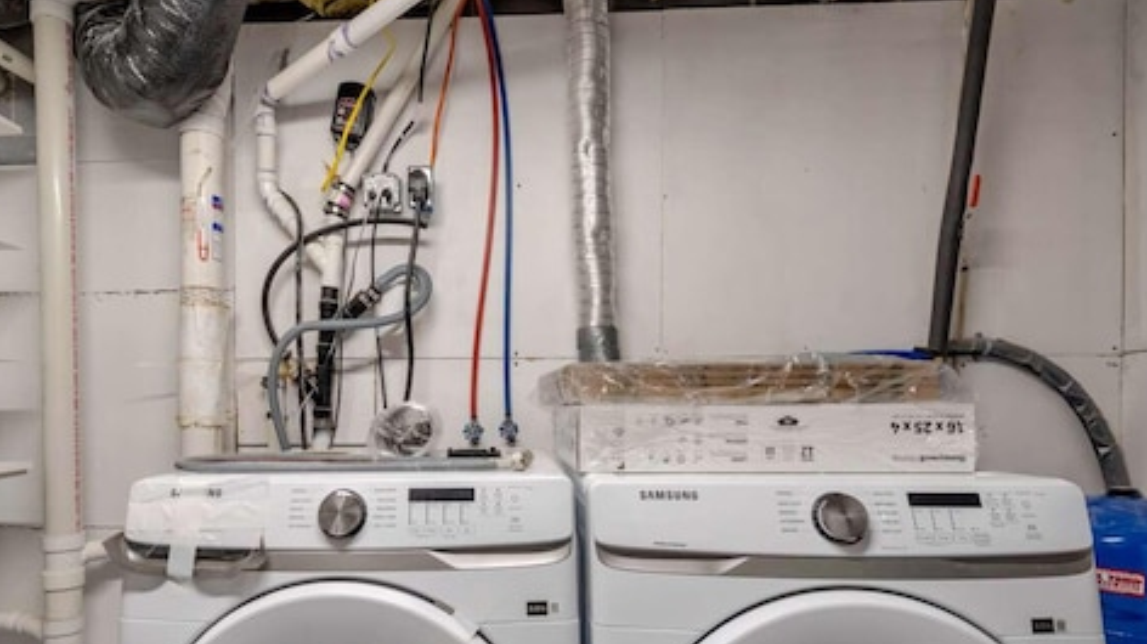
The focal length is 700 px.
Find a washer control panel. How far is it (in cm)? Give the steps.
Position in the image: (353, 511)
Edges: (130, 511), (572, 506)
Size in the image = √((572 - 130)² + (511 - 506)²) = 442 px
Physical size ≈ 66.3 cm
Distance from the camera = focal length × physical size / size in the image = 700 × 66.3 / 442 = 105.0 cm
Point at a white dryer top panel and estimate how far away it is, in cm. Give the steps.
Position in the image: (837, 513)
Edges: (589, 513), (1085, 518)
Size in the image = √((1085 - 589)² + (518 - 513)²) = 496 px
Physical size ≈ 71.8 cm
Distance from the camera = focal length × physical size / size in the image = 700 × 71.8 / 496 = 101.3 cm
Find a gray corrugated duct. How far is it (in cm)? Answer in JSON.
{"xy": [591, 161], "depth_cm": 154.3}
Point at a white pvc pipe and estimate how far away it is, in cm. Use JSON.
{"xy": [61, 392], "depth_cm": 155.4}
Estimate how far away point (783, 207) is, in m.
1.65
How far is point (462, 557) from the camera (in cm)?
103.7
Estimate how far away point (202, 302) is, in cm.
156.4
